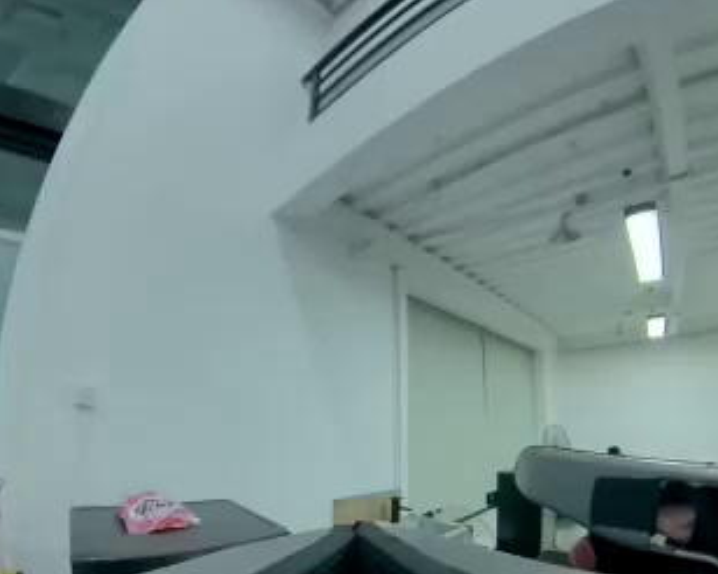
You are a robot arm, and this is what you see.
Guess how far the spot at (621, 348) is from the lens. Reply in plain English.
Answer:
About 4.78m from the camera.
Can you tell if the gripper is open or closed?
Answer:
No, it's not clear.
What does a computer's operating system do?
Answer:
It manages the computer's hardware and lets other programs run on it.
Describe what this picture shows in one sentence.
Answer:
A wide-angle view of a white-walled indoor space with a railing up high, lit ceiling lamps, a dark surface holding a pink packet, and grey and black equipment in the lower right.
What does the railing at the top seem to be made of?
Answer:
It looks like it is made of dark-painted metal.
